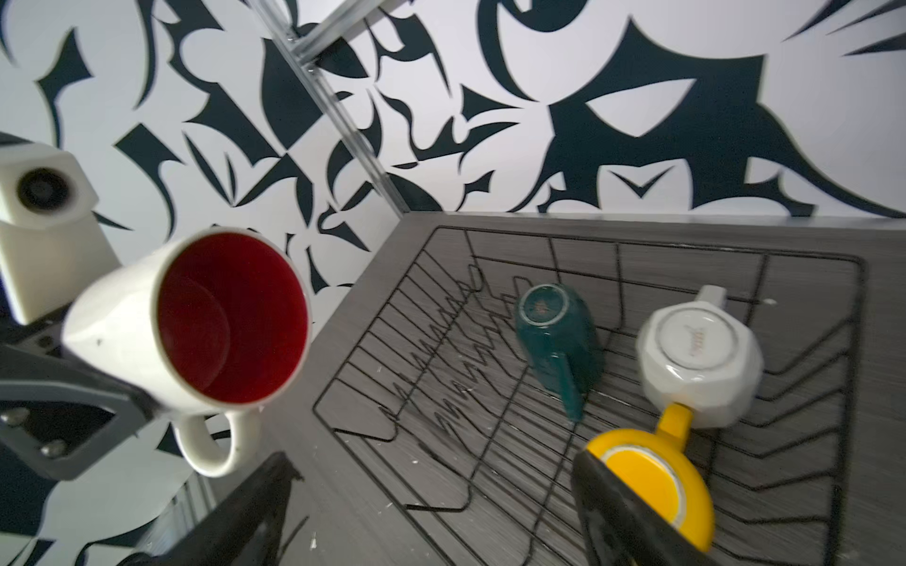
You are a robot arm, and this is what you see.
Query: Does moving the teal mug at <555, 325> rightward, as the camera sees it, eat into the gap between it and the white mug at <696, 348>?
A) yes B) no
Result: A
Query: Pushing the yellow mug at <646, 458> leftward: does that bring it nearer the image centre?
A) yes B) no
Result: A
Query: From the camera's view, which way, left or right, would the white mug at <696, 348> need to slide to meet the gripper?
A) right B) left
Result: B
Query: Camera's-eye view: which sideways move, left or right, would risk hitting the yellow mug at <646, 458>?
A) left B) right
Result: B
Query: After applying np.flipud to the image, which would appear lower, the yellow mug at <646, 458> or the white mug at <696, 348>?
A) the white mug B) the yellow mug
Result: A
